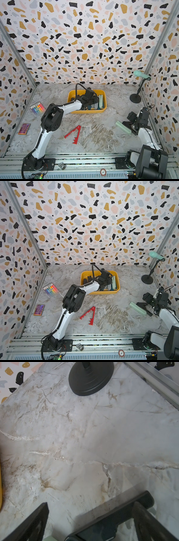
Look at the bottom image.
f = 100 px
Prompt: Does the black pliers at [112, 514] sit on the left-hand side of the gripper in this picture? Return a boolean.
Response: false

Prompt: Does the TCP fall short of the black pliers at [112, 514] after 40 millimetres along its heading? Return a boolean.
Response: false

